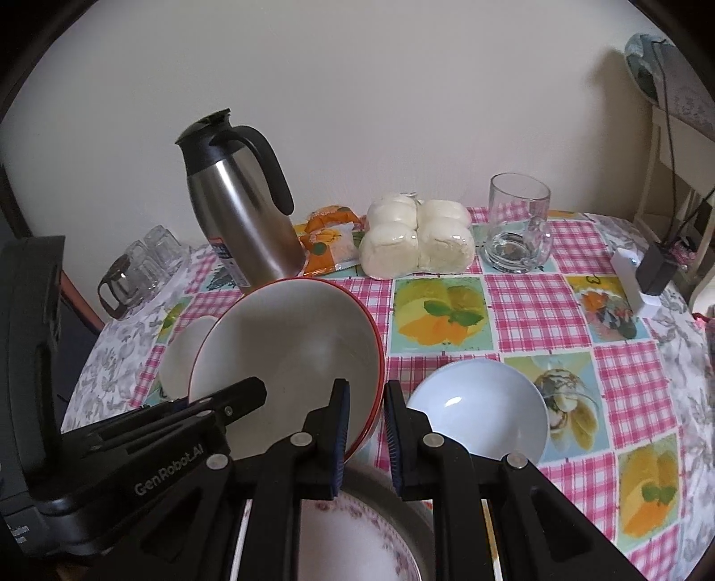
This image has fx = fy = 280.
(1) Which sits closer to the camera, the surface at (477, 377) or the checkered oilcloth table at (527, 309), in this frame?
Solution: The surface at (477, 377)
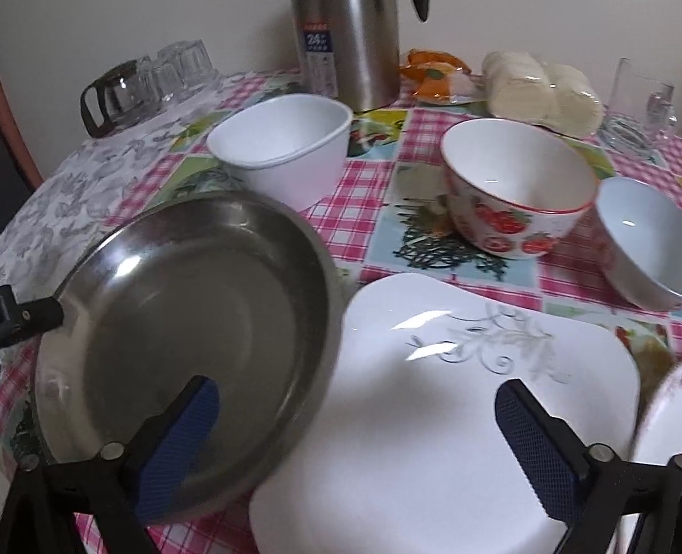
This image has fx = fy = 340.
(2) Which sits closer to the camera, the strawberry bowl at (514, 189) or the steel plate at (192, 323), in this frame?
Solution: The steel plate
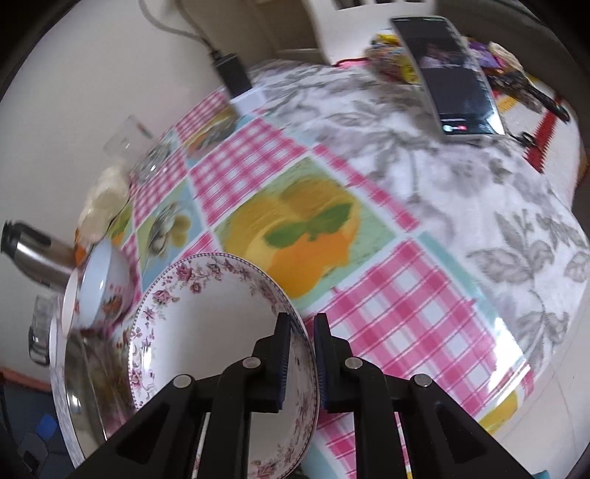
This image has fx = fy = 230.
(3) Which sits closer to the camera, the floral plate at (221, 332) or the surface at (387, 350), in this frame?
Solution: The surface at (387, 350)
